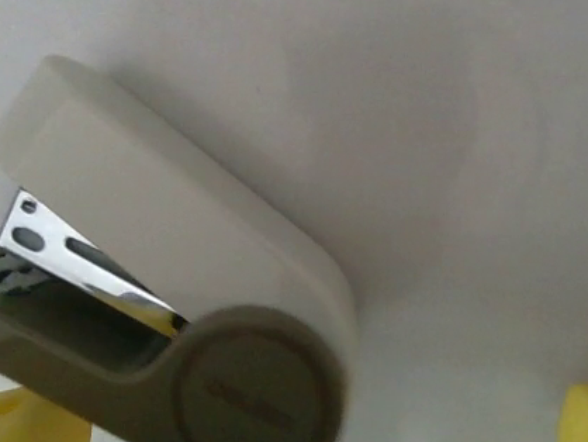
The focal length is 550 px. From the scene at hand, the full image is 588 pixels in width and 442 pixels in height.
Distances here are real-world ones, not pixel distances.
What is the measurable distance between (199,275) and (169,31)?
41mm

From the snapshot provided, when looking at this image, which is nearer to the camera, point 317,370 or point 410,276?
point 317,370

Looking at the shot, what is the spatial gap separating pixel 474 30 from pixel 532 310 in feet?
0.157

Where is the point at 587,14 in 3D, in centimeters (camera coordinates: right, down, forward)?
(4.5, -3.2, 8.2)

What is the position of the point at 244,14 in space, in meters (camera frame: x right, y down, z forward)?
(-0.008, -0.033, 0.088)

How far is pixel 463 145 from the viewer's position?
89mm

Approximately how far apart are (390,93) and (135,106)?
4.1 cm

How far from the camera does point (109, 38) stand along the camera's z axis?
92mm

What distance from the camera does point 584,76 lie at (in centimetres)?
8.4

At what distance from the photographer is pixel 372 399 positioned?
0.101 meters

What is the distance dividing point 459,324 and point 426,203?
0.88 inches

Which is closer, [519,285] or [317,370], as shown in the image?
[317,370]

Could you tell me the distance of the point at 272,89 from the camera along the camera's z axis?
0.297 ft

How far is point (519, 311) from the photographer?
0.308 feet

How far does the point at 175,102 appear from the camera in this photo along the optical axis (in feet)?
0.305

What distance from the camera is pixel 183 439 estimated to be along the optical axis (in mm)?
75

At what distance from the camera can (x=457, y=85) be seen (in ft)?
0.285

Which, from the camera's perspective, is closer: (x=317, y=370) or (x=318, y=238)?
(x=317, y=370)

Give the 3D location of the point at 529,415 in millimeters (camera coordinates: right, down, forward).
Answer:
(42, 35, 98)

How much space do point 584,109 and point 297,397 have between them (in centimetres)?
6.2

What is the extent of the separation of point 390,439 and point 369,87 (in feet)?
0.210
